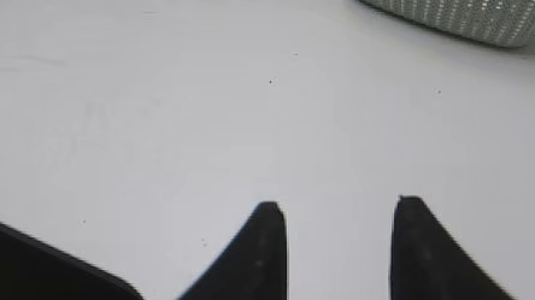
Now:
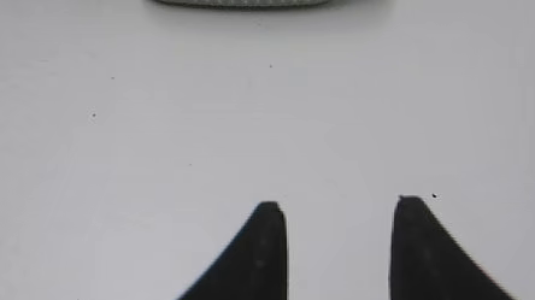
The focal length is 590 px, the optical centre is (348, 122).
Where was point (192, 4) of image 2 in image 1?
[387, 10]
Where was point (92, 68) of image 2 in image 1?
[282, 39]
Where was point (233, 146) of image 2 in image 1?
[380, 154]
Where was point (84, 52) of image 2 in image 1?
[281, 24]
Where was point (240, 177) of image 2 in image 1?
[377, 186]
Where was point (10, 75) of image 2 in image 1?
[214, 23]
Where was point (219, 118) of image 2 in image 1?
[377, 124]
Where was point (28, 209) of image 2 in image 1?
[191, 144]
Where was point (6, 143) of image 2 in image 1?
[192, 81]
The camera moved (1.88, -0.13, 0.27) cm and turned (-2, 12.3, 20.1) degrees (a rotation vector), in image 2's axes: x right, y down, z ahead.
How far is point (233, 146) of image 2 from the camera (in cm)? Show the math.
Match in image 1: (380, 154)
Lens distortion: small
Without the rotation = (380, 154) rotated by (2, -12.3, -20.1) degrees = (261, 143)
Shift in x = 261 - 233 = 28 px
Pixels from centre = 261 - 348 = -87 px
Depth = (focal length · move right - pixels from centre · move ahead) / shift = (590 · 1.88 - (-87) · 0.27) / 28 = (1109.2 - (-23.49)) / 28 = 1132.69 / 28 = 40.5 cm
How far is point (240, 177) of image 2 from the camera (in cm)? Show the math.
Match in image 1: (377, 186)
Lens distortion: small
Without the rotation = (377, 186) rotated by (2, -12.3, -20.1) degrees = (269, 174)
Shift in x = 269 - 240 = 29 px
Pixels from centre = 269 - 348 = -79 px
Depth = (focal length · move right - pixels from centre · move ahead) / shift = (590 · 1.88 - (-79) · 0.27) / 29 = (1109.2 - (-21.33)) / 29 = 1130.53 / 29 = 39.0 cm
